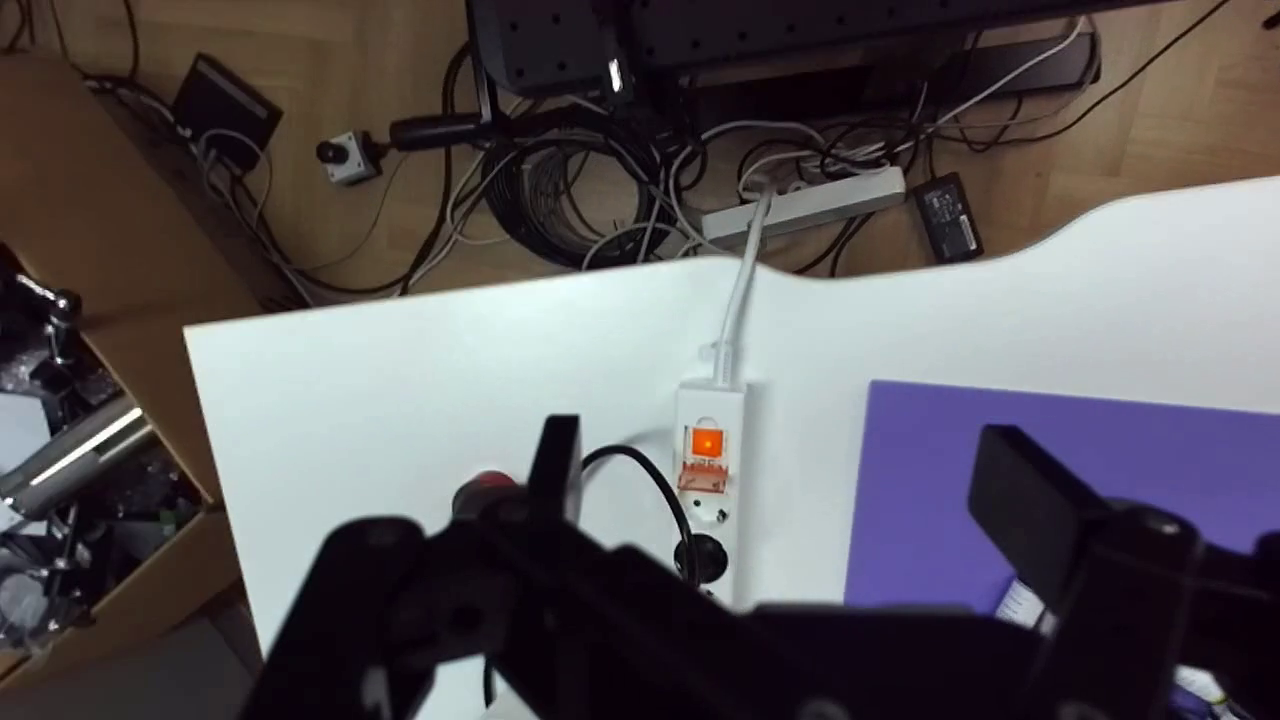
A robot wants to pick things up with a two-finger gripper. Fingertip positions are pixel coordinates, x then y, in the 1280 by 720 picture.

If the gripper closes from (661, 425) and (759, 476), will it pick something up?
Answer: Yes

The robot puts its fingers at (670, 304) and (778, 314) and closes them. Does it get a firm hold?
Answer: No

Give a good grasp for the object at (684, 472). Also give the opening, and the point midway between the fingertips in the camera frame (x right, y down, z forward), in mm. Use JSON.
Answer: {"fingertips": [[666, 425], [758, 432]], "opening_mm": 69, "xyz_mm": [51, 48, 548]}

